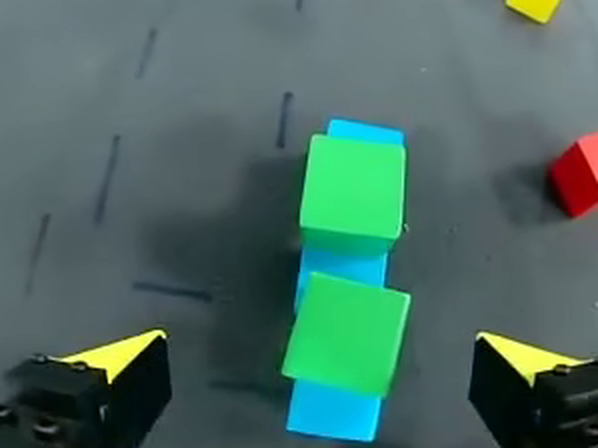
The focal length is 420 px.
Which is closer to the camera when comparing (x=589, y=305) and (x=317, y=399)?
(x=317, y=399)

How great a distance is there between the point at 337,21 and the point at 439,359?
0.599 feet

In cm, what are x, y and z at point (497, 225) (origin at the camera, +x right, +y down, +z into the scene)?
(9.1, 0.2, 17.9)

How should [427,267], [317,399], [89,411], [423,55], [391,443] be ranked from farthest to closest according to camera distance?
[423,55] > [427,267] > [391,443] > [317,399] > [89,411]

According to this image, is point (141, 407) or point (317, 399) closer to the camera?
point (141, 407)

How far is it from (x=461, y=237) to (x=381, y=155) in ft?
0.246

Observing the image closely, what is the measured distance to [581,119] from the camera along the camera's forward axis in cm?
19.4

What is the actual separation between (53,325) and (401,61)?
221 millimetres

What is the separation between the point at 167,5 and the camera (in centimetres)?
22.6

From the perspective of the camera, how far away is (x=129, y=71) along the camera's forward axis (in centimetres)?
21.1

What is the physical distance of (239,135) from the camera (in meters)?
0.196

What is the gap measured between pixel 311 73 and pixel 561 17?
180 millimetres

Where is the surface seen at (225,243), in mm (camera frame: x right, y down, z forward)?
(-32, 8, 181)

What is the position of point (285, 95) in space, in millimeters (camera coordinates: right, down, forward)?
(-7, -64, 202)

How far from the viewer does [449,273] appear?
174 millimetres

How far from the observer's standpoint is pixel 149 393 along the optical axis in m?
0.098

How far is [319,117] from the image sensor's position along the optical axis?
0.649 ft

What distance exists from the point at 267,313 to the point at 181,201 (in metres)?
0.064

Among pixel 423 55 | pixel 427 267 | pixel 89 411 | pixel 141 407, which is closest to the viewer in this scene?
pixel 89 411

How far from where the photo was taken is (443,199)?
18.4 cm

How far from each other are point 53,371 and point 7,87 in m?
0.229

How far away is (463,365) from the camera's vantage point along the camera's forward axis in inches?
6.36
